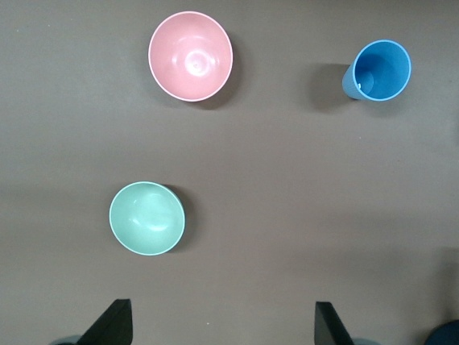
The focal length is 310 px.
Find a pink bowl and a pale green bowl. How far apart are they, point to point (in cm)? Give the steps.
Pink bowl: pixel (190, 50), depth ≈ 52.9 cm
Pale green bowl: pixel (146, 219), depth ≈ 59.8 cm
Difference across the image ≈ 30.9 cm
Depth difference = 59.8 - 52.9 = 6.9 cm
Distance = √(difference across the image² + depth difference²) = √(30.9² + 6.9²) = 31.7 cm
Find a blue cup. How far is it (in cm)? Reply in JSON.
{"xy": [378, 76], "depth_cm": 52.7}
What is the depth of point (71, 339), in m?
0.660
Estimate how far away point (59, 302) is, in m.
0.644
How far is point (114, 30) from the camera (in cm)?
53.8
